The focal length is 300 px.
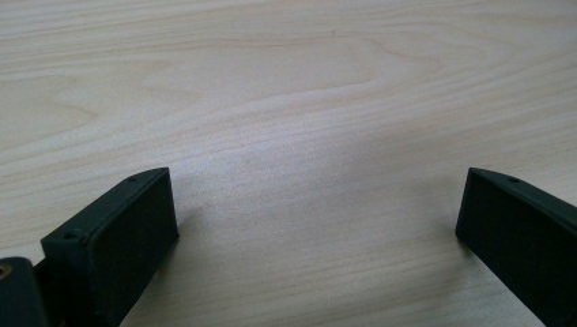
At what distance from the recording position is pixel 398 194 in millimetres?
108

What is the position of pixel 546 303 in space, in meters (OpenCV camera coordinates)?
(0.056, 0.030, 0.064)

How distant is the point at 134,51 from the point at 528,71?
0.180 m

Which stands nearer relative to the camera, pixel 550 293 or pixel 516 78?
pixel 550 293

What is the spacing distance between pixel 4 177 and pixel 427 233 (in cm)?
15.8

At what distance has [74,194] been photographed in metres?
0.109

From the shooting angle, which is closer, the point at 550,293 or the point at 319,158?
the point at 550,293

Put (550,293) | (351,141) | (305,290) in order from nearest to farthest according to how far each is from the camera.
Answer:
(550,293), (305,290), (351,141)

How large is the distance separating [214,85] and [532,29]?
0.504 ft

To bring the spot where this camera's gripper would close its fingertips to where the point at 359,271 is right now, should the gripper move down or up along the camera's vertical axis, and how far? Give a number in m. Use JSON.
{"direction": "down", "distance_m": 0.028}

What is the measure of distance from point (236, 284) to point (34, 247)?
0.072 m

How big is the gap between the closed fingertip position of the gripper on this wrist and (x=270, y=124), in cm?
3.0

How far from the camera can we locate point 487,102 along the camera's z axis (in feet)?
0.407

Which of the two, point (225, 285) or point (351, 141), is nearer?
point (225, 285)

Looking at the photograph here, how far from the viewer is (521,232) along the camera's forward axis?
0.067 metres

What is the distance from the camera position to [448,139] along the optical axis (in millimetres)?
117

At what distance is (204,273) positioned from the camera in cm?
9.8

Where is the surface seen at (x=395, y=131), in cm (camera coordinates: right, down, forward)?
(4.3, -1.3, 11.9)

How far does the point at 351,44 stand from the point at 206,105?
73 mm

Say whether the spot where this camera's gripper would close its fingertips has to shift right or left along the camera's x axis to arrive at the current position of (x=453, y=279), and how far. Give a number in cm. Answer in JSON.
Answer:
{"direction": "right", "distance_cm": 4.5}

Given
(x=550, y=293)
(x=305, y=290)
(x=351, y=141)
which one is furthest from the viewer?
(x=351, y=141)

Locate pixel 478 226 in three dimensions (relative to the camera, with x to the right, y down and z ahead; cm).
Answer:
(5.3, 1.8, 8.2)

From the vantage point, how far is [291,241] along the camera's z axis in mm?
101

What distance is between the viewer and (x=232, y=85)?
0.422 feet

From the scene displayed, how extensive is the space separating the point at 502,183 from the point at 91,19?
0.607ft

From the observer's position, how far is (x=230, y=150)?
0.380 ft

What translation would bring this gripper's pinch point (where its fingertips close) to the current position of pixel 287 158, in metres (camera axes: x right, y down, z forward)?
(-0.010, -0.009, 0.001)
